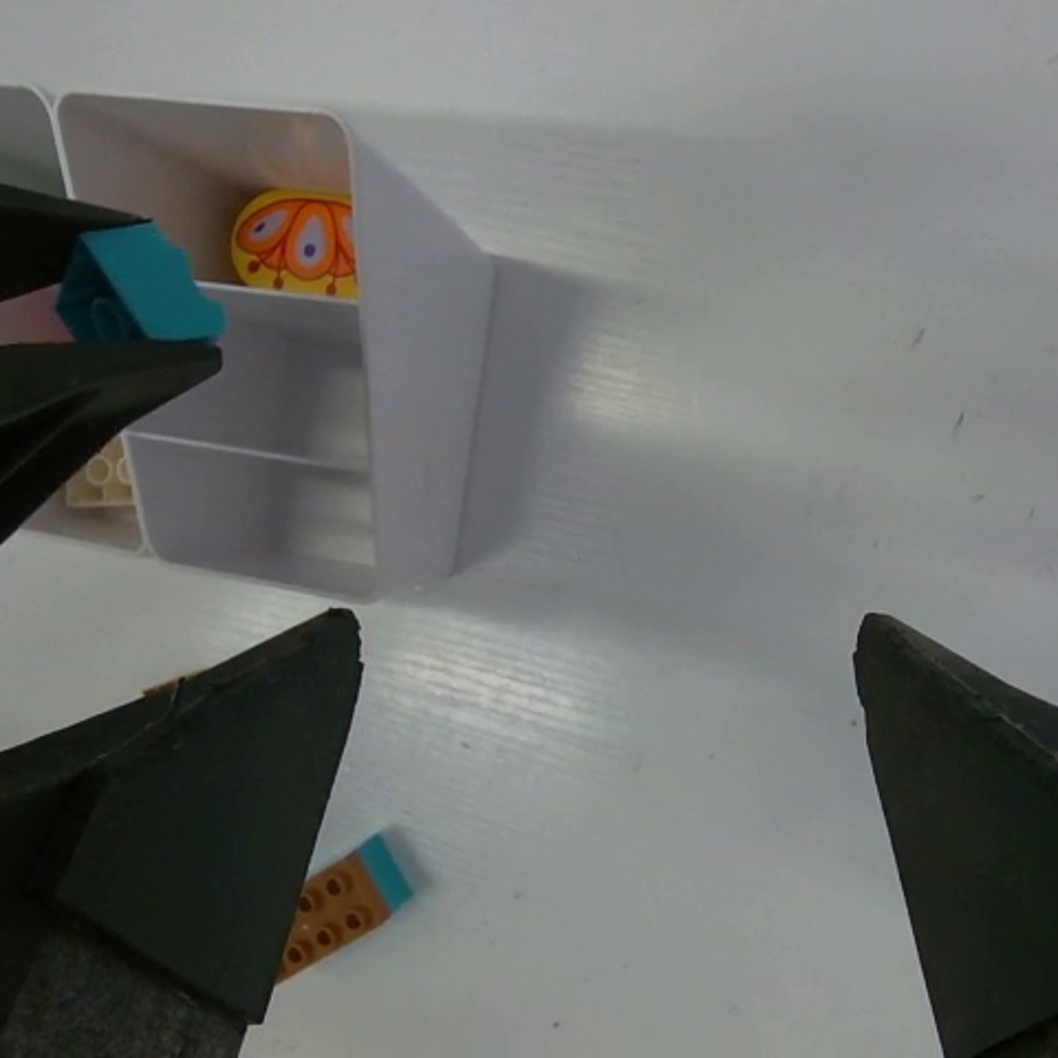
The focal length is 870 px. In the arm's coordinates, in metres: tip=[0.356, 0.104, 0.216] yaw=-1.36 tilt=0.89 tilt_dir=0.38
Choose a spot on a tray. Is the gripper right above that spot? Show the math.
Tray: pixel (419, 397)
Spot straight below the gripper: (733, 570)
Error right in the image ≈ -0.104 m
Error up in the image ≈ 0.064 m
Image right, in the arm's axes = (cos(yaw), sin(yaw)) = (cos(-1.36), sin(-1.36)) = (0.209, -0.978)
Image up, in the arm's axes = (-sin(yaw), cos(yaw)) = (0.978, 0.209)
Move = error right × image right + error up × image up = -0.104 × (0.209, -0.978) + 0.064 × (0.978, 0.209) = (0.041, 0.115) m
Goal = tip + move = (0.356, 0.104) + (0.041, 0.115) = (0.397, 0.219) m
Length of the move = √(0.041² + 0.115²) = 0.122 m
Lined up (within 0.02 m)? 0.122 ≥ 0.02, so no
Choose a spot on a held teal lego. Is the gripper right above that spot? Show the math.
Held teal lego: pixel (139, 287)
Spot straight below the gripper: (733, 570)
Error right in the image ≈ -0.121 m
Error up in the image ≈ 0.075 m
Image right, in the arm's axes = (cos(yaw), sin(yaw)) = (cos(-1.36), sin(-1.36)) = (0.209, -0.978)
Image up, in the arm's axes = (-sin(yaw), cos(yaw)) = (0.978, 0.209)
Move = error right × image right + error up × image up = -0.121 × (0.209, -0.978) + 0.075 × (0.978, 0.209) = (0.048, 0.134) m
Goal = tip + move = (0.356, 0.104) + (0.048, 0.134) = (0.404, 0.238) m
Length of the move = √(0.048² + 0.134²) = 0.142 m
Lined up (within 0.02 m)? 0.142 ≥ 0.02, so no
